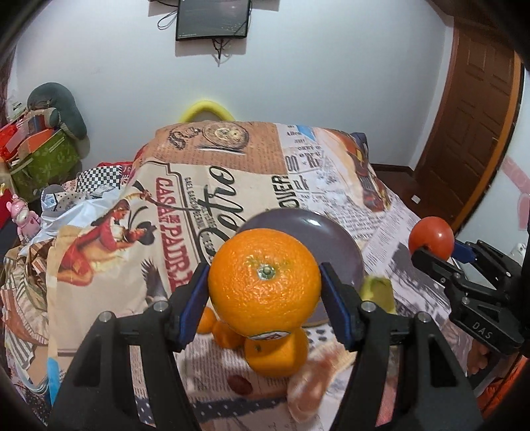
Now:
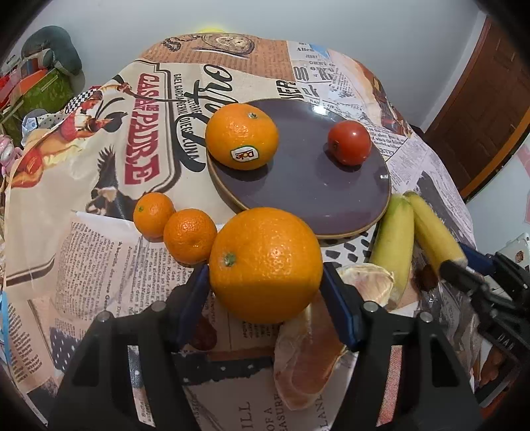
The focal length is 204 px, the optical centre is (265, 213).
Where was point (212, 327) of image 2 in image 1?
[249, 382]
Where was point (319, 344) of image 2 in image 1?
[312, 386]
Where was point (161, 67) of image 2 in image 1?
[172, 168]
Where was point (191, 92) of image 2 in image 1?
[203, 199]
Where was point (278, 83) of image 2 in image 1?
[273, 179]
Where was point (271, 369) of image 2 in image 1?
[286, 402]
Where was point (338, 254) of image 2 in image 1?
[324, 331]
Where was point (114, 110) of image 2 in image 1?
[142, 220]
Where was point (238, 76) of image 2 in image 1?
[239, 176]
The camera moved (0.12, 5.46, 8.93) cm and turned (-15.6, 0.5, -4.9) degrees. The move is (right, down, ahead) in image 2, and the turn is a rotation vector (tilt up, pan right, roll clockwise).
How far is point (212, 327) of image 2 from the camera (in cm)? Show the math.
Match in image 1: (249, 382)
Lens distortion: too large to triangulate
Depth by eye ≈ 10.9 cm
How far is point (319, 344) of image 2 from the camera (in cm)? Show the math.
Match in image 1: (312, 386)
Lens distortion: too large to triangulate
Depth by eye ≈ 9.6 cm
